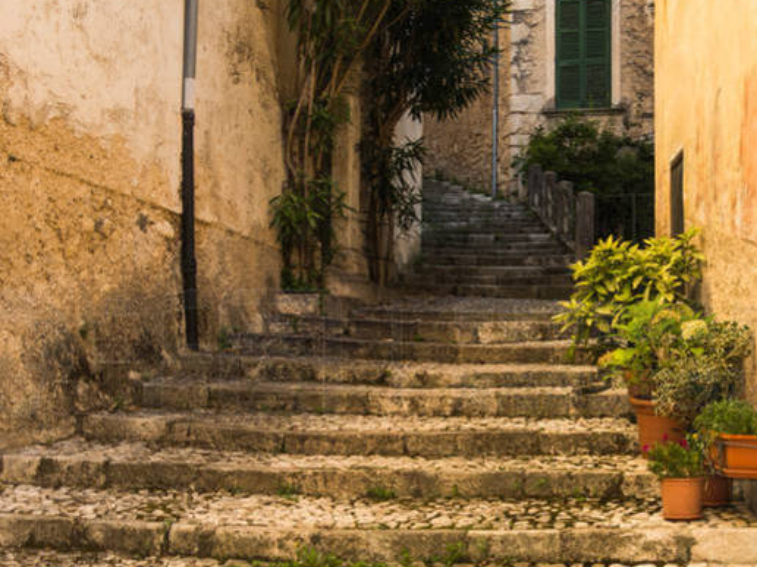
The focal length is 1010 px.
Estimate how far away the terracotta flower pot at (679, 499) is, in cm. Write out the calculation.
Opposite edges: (682, 476), (682, 521)
Physical span ≈ 20.0 cm
Span in the image = 521 - 476 = 45 px
Distance from the camera = focal length × physical span / span in the image = 1010 × 20.0 / 45 = 448.9 cm
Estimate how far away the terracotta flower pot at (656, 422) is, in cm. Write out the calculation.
Opposite edges: (635, 424), (683, 424)
Physical span ≈ 24.6 cm
Span in the image = 683 - 635 = 48 px
Distance from the camera = focal length × physical span / span in the image = 1010 × 24.6 / 48 = 517.6 cm
